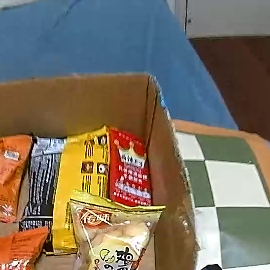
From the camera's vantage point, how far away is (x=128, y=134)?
399 millimetres

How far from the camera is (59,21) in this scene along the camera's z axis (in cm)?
130.5

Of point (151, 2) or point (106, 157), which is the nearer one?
point (106, 157)

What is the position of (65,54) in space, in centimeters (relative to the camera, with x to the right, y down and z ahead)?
(-25.7, -31.3, 113.0)

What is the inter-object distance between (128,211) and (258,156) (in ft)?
0.791

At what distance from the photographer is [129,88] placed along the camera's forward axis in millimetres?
384

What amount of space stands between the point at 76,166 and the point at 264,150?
294mm

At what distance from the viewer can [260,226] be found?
342 millimetres

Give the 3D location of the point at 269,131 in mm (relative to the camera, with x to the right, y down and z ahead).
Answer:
(716, -39, 1521)

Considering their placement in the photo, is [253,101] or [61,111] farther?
[253,101]

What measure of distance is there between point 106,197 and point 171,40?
962mm

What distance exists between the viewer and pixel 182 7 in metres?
1.896

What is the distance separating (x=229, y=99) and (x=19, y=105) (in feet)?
4.793

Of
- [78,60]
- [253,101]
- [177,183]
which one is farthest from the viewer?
[253,101]

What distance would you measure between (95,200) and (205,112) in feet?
2.182

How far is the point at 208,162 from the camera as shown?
0.416 metres

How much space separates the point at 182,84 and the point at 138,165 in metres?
0.665

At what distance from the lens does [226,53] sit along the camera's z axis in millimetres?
1967

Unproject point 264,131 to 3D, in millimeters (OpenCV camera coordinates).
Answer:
(681, -35, 1517)

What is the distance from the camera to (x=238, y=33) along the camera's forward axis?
214.5 cm

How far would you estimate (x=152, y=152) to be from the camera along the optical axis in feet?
1.212

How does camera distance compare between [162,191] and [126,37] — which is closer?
[162,191]

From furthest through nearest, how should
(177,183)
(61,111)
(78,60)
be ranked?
(78,60) > (61,111) > (177,183)
